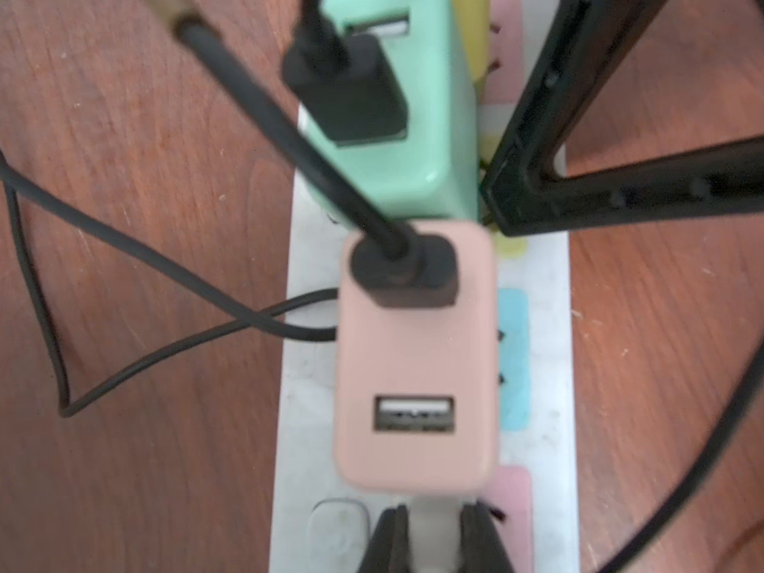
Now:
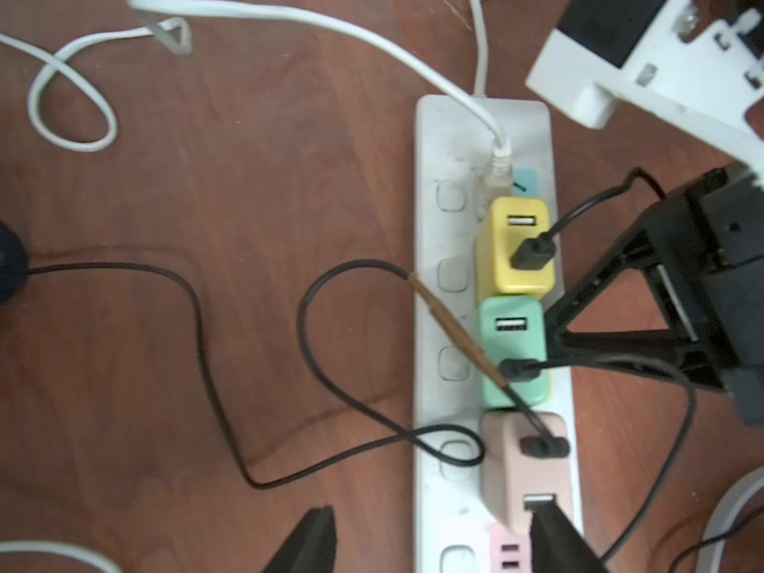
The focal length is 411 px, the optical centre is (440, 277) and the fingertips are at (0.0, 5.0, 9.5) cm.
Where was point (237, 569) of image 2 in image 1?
[53, 535]
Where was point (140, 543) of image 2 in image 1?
out of view
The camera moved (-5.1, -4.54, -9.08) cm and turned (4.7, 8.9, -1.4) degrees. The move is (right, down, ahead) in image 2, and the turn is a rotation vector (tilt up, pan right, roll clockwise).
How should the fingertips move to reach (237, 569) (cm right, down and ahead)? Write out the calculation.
Match in image 1: (53, 535)
Lens distortion: small
Corrected for the turn = (53, 535) rotated by (-4.7, -8.9, 1.4) degrees = (-132, 630)
Parallax in x = -132 - 237 = -369 px
Pixels from centre = -132 - 440 = -572 px
Depth = (focal length * move right - pixels from centre * move ahead) / parallax = (411 * (-5.1) - (-572) * (-9.08)) / (-369) = (-2096.1 - 5193.76) / (-369) = -7289.86 / (-369) = 19.8 cm
Right of the camera ~ -9.8 cm
Down from the camera ~ 13.2 cm
From the fingertips = (right, down, depth) - fingertips = (-9.8, 13.2, 19.8) - (0.0, 5.0, 9.5) = (-9.8, 8.2, 10.3) cm
Would closing now pinch that exact spot? no
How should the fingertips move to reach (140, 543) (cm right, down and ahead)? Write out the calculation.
Match in image 1: out of view, so can't triangulate
Depth ~ 19.7 cm
Right of the camera ~ -14.4 cm
Down from the camera ~ 12.0 cm
From the fingertips = (right, down, depth) - fingertips = (-14.4, 12.0, 19.7) - (0.0, 5.0, 9.5) = (-14.4, 7.0, 10.2) cm
Would closing now pinch that exact spot? no
